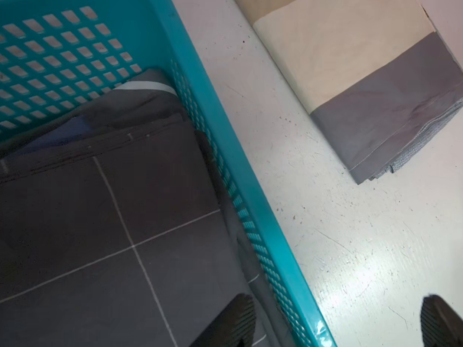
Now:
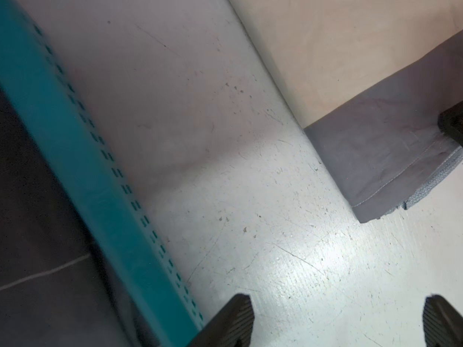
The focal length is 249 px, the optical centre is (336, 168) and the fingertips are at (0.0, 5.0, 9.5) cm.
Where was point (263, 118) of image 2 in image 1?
[296, 130]
